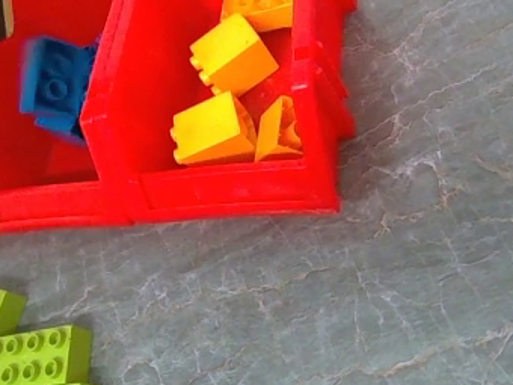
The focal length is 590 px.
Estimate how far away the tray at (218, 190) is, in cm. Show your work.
Real size ~ 13.2 cm
Edges: (105, 56), (340, 44)
Size in the image = sqrt((340 - 105)**2 + (56 - 44)**2) = 235 px
Distance = focal length * real size / size in the image = 590 * 13.2 / 235 = 33.1 cm
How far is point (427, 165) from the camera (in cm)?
30.2
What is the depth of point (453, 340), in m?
0.26
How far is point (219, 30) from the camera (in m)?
0.36
